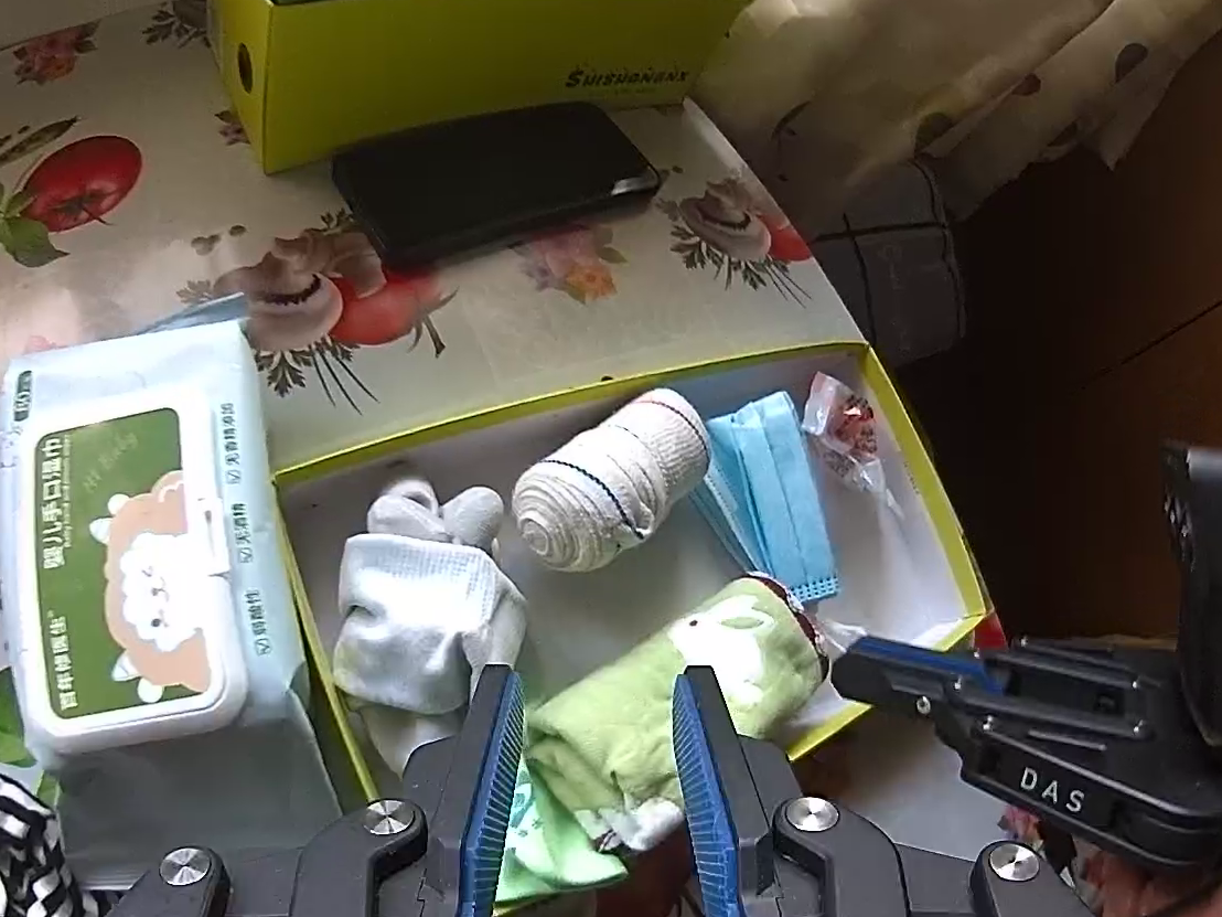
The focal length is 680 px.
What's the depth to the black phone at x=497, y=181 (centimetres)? approx. 30.0 centimetres
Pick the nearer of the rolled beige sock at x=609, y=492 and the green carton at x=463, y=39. the rolled beige sock
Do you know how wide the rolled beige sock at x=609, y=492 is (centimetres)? approx. 4.3 centimetres
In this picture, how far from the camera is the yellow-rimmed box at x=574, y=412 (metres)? approx. 0.251 metres
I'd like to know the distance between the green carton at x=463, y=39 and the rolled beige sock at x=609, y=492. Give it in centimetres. approx. 22.4 centimetres
